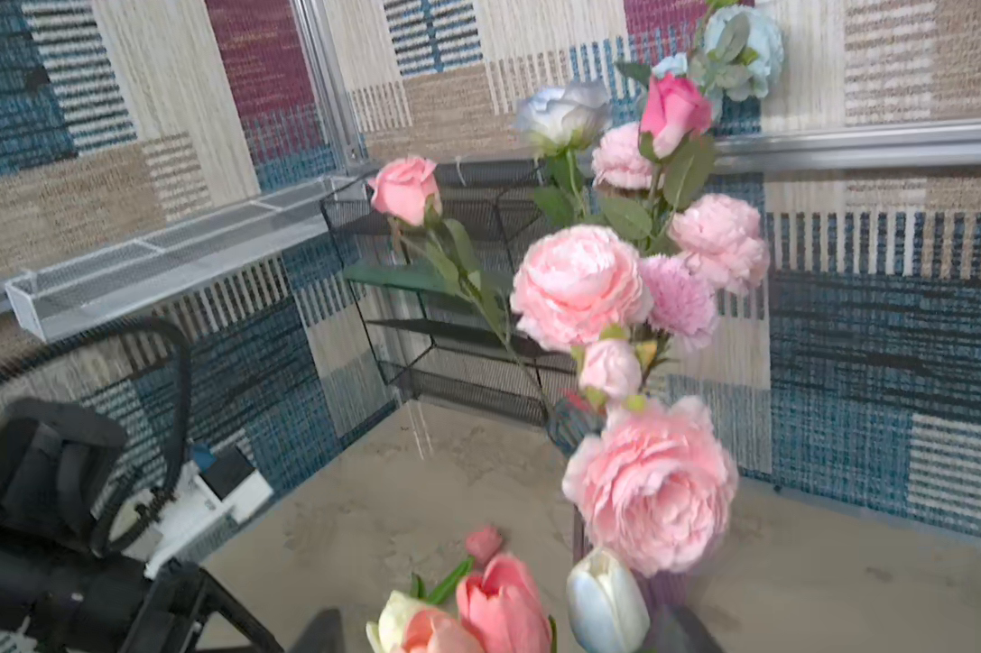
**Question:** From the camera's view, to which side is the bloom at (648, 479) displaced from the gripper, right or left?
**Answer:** Right

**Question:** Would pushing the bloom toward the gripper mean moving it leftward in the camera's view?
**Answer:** Yes

